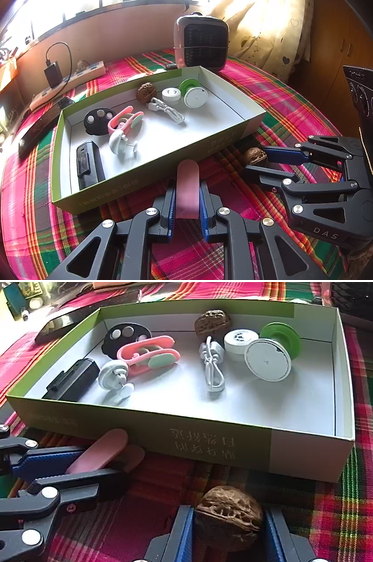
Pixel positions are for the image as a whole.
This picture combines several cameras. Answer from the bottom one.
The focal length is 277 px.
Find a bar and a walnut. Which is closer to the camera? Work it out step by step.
Bar: pixel (103, 450), depth ≈ 13.8 cm
Walnut: pixel (229, 518), depth ≈ 10.9 cm
Depths: 10.9 < 13.8
Closer: walnut
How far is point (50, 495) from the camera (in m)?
0.101
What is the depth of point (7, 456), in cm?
11.5
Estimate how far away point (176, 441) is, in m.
0.144
